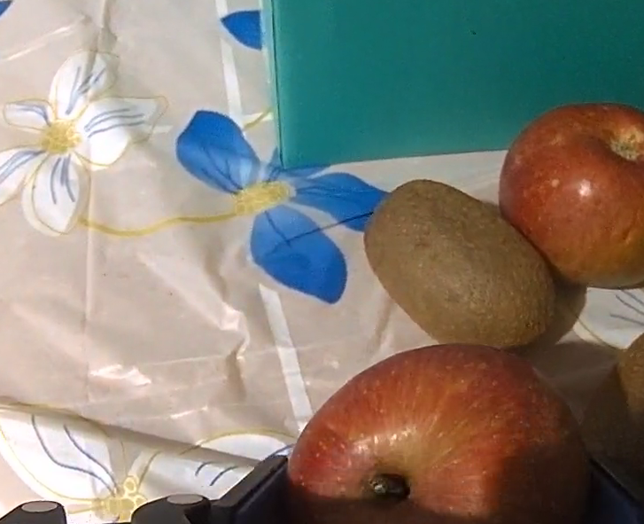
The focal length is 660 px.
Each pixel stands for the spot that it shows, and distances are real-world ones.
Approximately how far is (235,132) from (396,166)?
70 mm

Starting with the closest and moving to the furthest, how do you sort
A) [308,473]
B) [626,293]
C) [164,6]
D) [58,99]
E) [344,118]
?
[308,473]
[626,293]
[344,118]
[58,99]
[164,6]

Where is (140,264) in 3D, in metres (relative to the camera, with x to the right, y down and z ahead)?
(-0.067, 0.000, 0.237)

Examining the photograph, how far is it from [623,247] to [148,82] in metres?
0.221

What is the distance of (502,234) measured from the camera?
0.198 meters

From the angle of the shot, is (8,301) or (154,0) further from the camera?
(154,0)

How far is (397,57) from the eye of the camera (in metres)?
0.224

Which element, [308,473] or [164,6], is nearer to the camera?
[308,473]

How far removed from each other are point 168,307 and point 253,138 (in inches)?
3.36

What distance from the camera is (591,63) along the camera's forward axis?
232 mm

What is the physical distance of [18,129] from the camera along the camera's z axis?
11.21 inches

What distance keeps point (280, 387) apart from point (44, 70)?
0.215 m

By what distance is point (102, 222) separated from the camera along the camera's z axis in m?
0.249

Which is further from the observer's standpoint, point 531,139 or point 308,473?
point 531,139

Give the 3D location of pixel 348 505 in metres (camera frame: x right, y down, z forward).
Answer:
(0.004, 0.044, 0.115)

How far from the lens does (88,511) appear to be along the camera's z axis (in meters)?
0.175

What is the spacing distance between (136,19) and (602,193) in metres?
0.260

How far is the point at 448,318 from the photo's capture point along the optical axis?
0.642ft

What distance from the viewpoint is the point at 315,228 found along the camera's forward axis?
24.5 cm

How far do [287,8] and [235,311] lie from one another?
0.101 m

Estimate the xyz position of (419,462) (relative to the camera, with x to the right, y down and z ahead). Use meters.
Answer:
(0.017, 0.035, 0.113)

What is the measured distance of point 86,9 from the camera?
34.2 cm

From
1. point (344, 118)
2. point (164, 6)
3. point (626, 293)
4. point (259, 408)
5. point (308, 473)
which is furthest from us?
point (164, 6)
